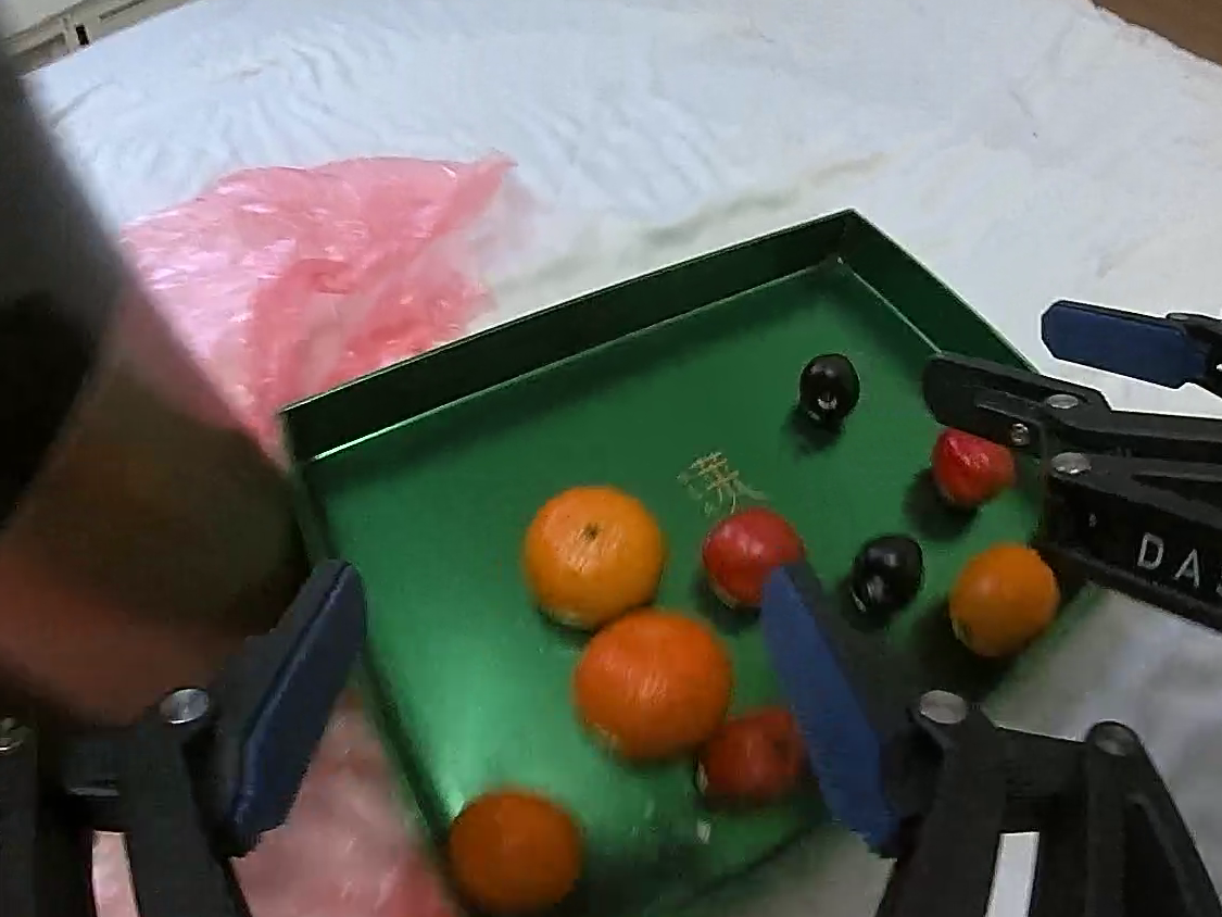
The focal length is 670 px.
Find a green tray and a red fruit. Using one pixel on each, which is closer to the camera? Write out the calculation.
Green tray: at (446, 424), depth ≈ 27.4 cm
Red fruit: at (751, 554), depth ≈ 20.2 cm
Depths: 20.2 < 27.4
Answer: red fruit
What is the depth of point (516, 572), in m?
0.229
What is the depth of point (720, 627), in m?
0.211
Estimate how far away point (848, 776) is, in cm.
6.9
